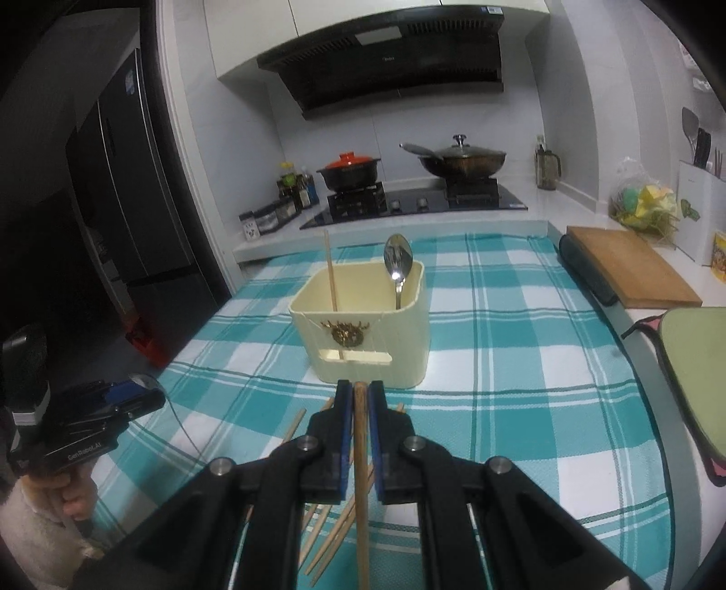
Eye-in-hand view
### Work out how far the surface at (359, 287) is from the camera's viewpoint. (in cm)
I'd estimate 42.7 centimetres.

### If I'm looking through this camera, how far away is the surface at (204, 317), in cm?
Close to 111.4 centimetres.

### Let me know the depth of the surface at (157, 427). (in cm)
About 36.3 centimetres from the camera.

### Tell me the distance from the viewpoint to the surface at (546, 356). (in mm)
Somewhere near 327 millimetres.

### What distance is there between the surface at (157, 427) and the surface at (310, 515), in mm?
Estimated: 330 millimetres.

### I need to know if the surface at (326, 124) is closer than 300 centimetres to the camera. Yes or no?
yes

